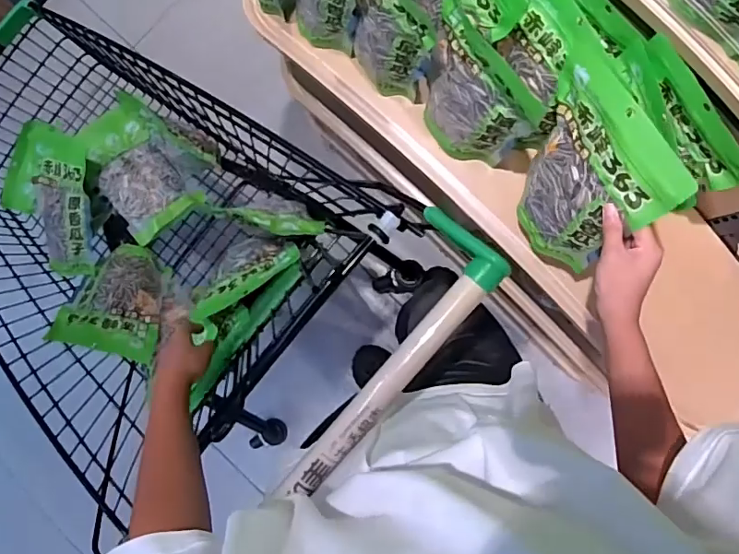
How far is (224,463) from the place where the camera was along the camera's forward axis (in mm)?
1273

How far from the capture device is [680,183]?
1.458 ft

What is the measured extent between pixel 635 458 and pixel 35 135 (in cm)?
104.0

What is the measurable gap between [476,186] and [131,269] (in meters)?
0.58

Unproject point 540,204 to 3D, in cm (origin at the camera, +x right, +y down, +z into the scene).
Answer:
(19.0, -8.6, 62.1)

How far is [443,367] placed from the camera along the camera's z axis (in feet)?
2.03

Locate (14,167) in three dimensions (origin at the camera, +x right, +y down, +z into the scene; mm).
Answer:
(-676, -236, 923)

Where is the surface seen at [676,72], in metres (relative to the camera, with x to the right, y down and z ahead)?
(0.307, -0.225, 0.500)

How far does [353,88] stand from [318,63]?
0.06 metres

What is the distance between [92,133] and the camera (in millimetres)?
917

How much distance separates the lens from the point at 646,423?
0.44 metres

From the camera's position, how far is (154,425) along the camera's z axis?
0.50 metres

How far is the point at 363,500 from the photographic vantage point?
36.3cm

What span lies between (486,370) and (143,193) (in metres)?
0.64

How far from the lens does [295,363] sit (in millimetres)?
1359

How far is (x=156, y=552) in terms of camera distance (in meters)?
0.33
